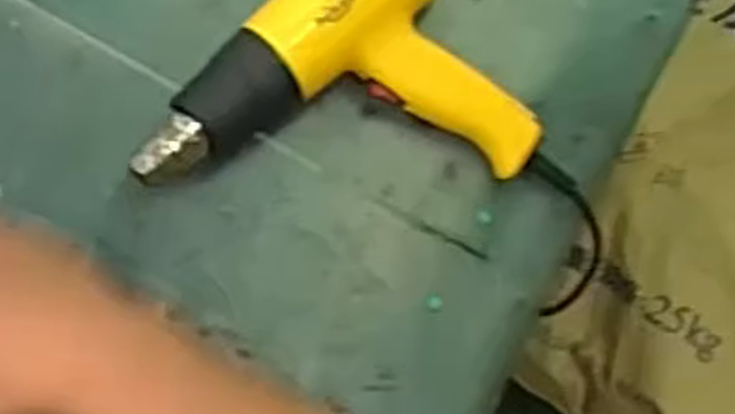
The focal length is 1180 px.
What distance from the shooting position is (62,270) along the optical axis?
51.9cm

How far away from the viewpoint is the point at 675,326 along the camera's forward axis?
123.7 centimetres

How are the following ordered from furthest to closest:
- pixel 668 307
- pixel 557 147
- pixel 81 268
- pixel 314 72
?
pixel 668 307 > pixel 557 147 > pixel 314 72 > pixel 81 268

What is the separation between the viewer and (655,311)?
1243mm

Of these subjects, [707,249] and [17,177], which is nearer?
[17,177]

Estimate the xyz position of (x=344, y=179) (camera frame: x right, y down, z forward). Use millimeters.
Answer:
(-16, -19, 834)

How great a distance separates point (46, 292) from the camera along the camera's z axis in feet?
1.661

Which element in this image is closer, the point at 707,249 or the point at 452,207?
the point at 452,207

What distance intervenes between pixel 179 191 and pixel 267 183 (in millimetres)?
62

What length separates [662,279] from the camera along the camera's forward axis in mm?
1260

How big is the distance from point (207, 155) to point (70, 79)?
0.415ft

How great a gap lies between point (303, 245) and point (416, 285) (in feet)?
0.271

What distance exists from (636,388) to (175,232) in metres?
0.646

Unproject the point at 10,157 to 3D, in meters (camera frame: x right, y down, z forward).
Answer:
(-0.253, -0.035, 0.814)

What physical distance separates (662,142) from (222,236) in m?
0.612

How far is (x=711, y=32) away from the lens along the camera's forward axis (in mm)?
1305

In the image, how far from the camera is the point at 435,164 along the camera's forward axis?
0.843 metres

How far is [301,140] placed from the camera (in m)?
0.839

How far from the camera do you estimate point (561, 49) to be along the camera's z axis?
896mm

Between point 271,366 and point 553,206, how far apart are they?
22.6cm

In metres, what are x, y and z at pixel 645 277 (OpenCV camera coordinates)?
(0.287, 0.073, 1.264)

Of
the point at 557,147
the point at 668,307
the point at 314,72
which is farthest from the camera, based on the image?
the point at 668,307

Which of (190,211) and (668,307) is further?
(668,307)
